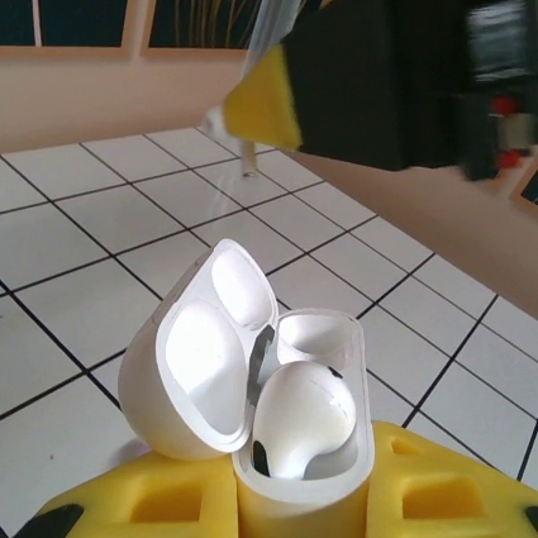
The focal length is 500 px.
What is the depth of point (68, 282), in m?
0.43
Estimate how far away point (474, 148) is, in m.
0.14
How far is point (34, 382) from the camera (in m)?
0.35
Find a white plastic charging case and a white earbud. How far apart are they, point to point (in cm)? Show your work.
White plastic charging case: pixel (198, 365), depth ≈ 7.7 cm
White earbud: pixel (305, 418), depth ≈ 7.1 cm
Difference across the image ≈ 1.8 cm
Depth difference = 7.7 - 7.1 = 0.6 cm
Straight-line distance = √(difference across the image² + depth difference²) = √(1.8² + 0.6²) = 1.9 cm
